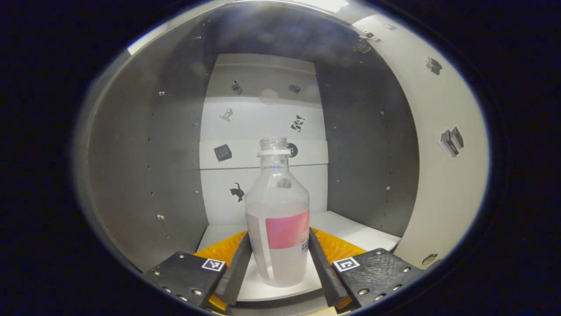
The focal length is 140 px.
I'd like the distance from the camera to the bottle seen at (x=278, y=219). Answer: roughly 9.5 centimetres
If I'm looking through this camera, how far away is the white cabinet shelf seen at (x=351, y=230)? Answer: roughly 25.5 centimetres
Let me know the depth of point (x=202, y=105). Answer: roughly 31.3 centimetres
Find the depth of point (x=174, y=152). Answer: roughly 17.5 centimetres
Which is at a greater distance from the camera, point (x=227, y=165) or point (x=259, y=253)? Answer: point (x=227, y=165)
For this photo, is point (x=325, y=153) or point (x=223, y=234) closer to the camera? Answer: point (x=223, y=234)
Range to point (x=196, y=162)? Answer: roughly 28.8 centimetres
